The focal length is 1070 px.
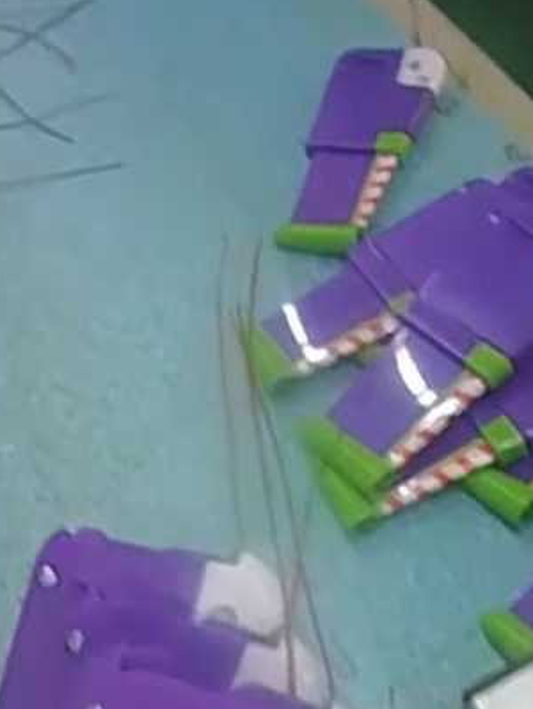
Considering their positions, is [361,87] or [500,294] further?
[361,87]

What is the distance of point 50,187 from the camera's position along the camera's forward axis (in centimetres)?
47.8

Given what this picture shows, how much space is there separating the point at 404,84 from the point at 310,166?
0.061 m

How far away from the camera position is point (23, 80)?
1.700 ft

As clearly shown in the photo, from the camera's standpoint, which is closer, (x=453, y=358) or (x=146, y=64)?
(x=453, y=358)

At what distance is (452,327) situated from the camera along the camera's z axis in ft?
1.214

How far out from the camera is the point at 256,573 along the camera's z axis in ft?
0.745

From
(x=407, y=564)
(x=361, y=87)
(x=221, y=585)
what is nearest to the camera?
(x=221, y=585)

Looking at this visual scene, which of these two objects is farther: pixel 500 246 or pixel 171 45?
pixel 171 45

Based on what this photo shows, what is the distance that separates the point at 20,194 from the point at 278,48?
14.1 cm

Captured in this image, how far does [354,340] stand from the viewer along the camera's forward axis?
389 mm

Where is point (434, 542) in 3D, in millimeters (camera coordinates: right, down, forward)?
(56, 62, 352)

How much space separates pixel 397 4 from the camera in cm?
56.1

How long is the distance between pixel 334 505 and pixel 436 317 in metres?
0.076

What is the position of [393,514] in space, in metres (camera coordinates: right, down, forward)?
(0.042, 0.052, 0.354)

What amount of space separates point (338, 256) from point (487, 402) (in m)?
0.102

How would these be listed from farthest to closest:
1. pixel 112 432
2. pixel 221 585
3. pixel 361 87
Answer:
pixel 361 87, pixel 112 432, pixel 221 585

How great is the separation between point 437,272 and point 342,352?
0.046 meters

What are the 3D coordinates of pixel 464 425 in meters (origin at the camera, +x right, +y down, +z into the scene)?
(0.066, 0.024, 0.354)

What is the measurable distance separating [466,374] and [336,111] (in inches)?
6.85

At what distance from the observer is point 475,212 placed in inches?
15.88

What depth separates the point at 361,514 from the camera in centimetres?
35.4

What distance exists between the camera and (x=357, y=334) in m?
0.389
